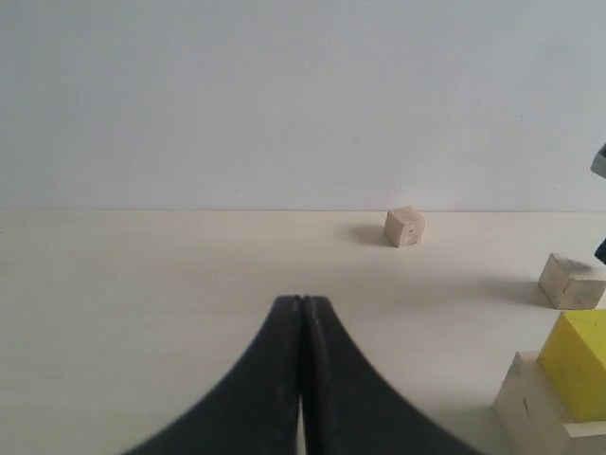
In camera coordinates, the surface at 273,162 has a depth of 68.4 cm.
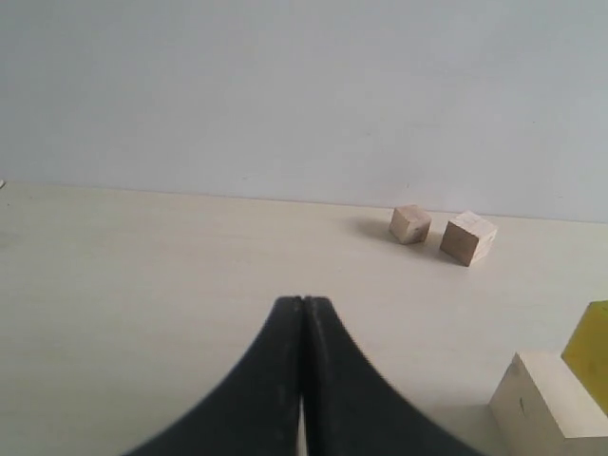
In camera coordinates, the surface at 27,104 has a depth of 63.1 cm.
